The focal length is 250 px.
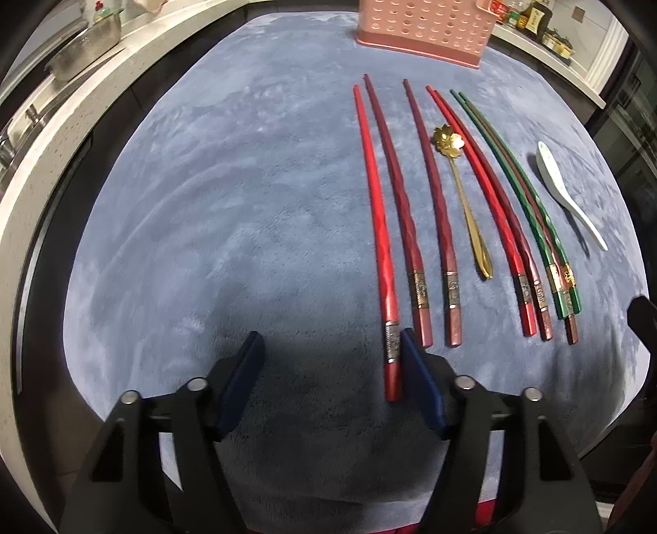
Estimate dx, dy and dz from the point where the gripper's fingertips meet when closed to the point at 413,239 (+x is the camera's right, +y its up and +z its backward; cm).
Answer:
(4.7, 5.0, -0.3)

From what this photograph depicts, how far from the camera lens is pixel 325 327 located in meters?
0.120

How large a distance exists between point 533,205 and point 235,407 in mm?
225

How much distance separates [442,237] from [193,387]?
0.140 m

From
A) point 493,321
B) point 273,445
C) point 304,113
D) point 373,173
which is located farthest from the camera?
point 304,113

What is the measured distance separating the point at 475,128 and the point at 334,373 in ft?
0.751

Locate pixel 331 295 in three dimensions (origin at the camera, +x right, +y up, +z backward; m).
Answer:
(0.001, -0.014, -0.125)

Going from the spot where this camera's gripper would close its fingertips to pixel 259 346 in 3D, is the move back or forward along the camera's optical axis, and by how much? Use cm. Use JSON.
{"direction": "back", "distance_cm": 2.2}

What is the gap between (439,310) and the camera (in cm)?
12.3

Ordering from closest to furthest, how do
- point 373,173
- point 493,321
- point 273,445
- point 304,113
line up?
point 273,445
point 493,321
point 373,173
point 304,113

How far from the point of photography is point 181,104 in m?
0.186

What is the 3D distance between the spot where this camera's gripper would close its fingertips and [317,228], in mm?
56

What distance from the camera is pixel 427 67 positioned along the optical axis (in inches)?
8.55

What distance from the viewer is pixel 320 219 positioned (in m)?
0.139

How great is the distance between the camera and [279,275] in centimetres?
12.8

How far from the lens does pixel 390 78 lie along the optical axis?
19.8cm

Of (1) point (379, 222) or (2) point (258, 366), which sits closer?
(2) point (258, 366)

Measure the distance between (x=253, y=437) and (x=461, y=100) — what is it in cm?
32.1

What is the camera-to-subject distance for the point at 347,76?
0.643ft

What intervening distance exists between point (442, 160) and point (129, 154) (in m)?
0.272

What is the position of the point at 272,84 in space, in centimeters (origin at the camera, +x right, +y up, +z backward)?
(-5.3, 17.2, -19.0)

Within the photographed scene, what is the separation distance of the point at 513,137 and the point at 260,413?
306 mm

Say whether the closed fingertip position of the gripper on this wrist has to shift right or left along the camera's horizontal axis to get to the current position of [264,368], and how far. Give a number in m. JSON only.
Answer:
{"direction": "left", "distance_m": 0.031}

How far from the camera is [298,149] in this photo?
157mm

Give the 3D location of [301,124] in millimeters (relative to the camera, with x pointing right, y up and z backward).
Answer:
(-21, 106, -167)

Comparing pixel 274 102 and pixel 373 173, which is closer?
pixel 373 173

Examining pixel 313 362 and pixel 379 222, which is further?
pixel 379 222
